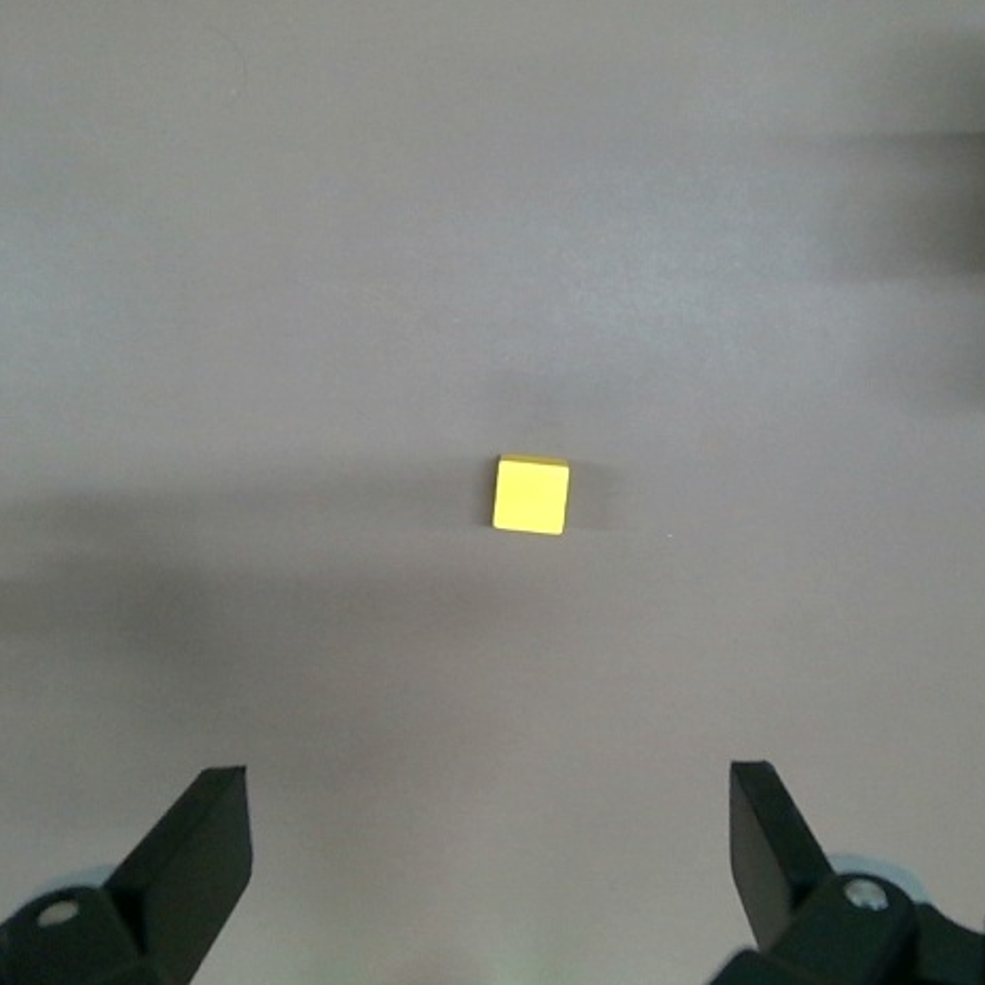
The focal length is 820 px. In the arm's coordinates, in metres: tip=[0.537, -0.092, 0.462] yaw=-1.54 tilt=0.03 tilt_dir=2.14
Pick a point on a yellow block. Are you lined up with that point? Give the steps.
Yellow block: pixel (531, 482)
Spot straight below the gripper: (536, 489)
Error right in the image: about -0.004 m
Error up in the image: about 0.004 m
Image right, in the arm's axes = (cos(yaw), sin(yaw)) = (cos(-1.54), sin(-1.54)) = (0.031, -1.000)
Image up, in the arm's axes = (-sin(yaw), cos(yaw)) = (1.000, 0.031)
Move = error right * image right + error up * image up = -0.004 * (0.031, -1.000) + 0.004 * (1.000, 0.031) = (0.004, 0.004) m
Goal = tip + move = (0.537, -0.092) + (0.004, 0.004) = (0.541, -0.088) m
Length of the move = sqrt(0.004^2 + 0.004^2) = 0.006 m
Lined up (within 0.02 m)? 0.006 < 0.02, so yes
